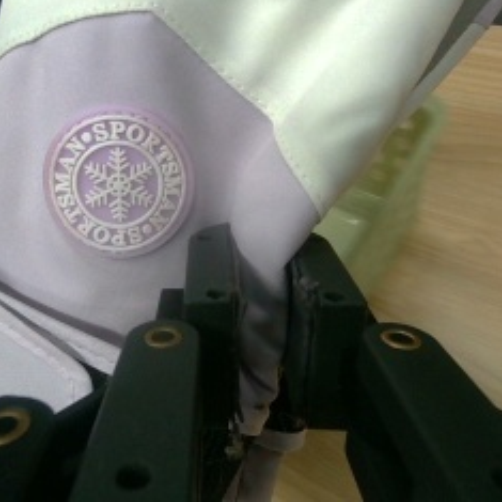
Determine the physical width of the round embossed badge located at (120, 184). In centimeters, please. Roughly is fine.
roughly 3 centimeters
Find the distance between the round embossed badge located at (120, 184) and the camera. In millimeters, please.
roughly 92 millimeters
